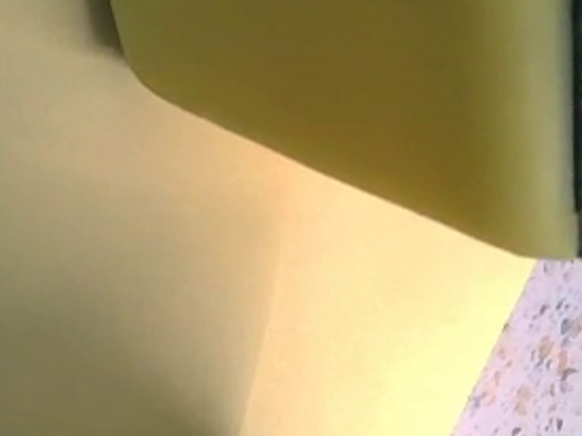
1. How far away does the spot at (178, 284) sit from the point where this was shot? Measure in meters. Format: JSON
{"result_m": 0.083}
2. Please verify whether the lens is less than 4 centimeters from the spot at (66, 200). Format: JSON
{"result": false}
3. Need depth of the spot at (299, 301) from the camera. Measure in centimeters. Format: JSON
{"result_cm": 9.5}
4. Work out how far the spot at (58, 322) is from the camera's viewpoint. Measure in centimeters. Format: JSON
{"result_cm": 7.4}
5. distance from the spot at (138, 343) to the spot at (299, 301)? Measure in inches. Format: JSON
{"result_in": 0.8}
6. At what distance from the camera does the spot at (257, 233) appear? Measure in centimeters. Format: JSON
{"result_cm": 8.9}
